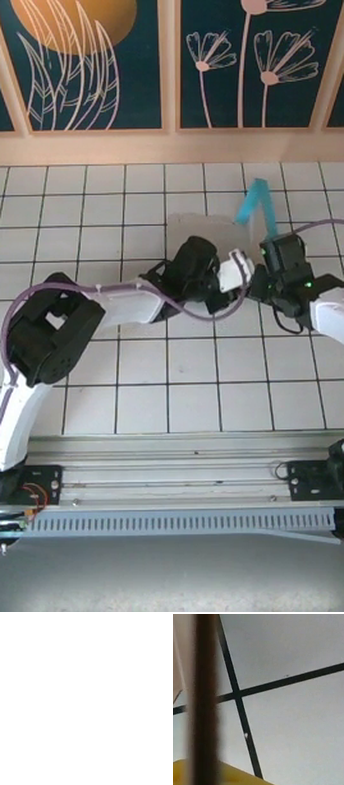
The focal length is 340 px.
What's the camera's distance to the spot at pixel (224, 641)? Use centimeters. Tell me briefly.
Answer: 18.9cm.
Is it more than 5cm from the camera to the spot at pixel (200, 784)? Write 1 for yes and 0 for no.
Answer: 1
Guess how far the spot at pixel (277, 730) is from the lens. Use centimeters. Tell me briefly.
Answer: Estimated at 18.5cm.
